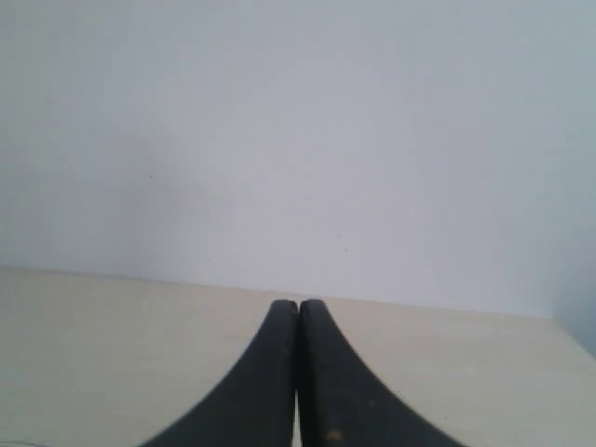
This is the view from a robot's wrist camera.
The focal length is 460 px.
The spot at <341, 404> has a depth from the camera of 7.2 centimeters.
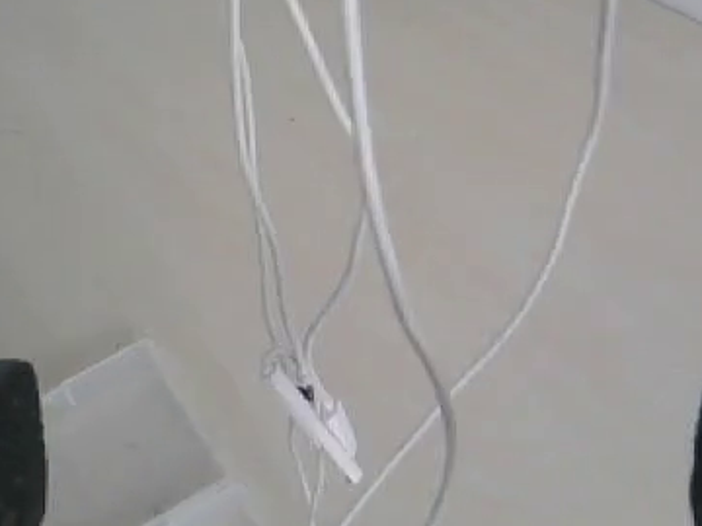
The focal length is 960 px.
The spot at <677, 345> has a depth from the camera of 46.8 centimeters.
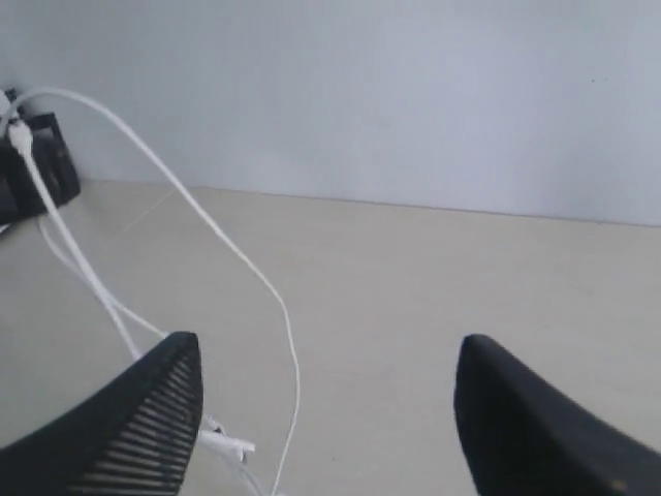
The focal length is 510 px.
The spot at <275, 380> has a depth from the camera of 53.9 centimeters.
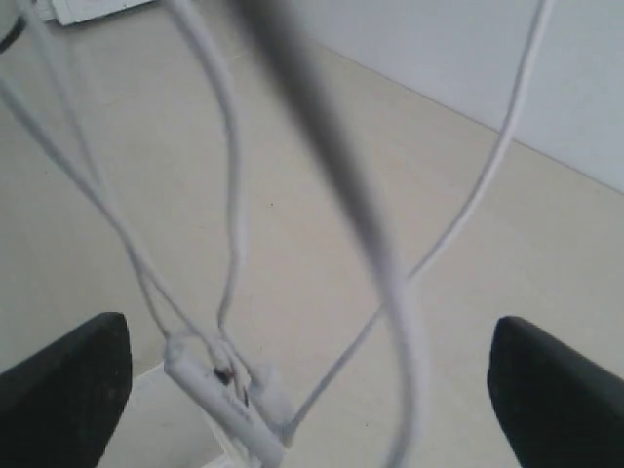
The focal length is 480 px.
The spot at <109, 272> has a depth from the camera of 47.8 centimeters.
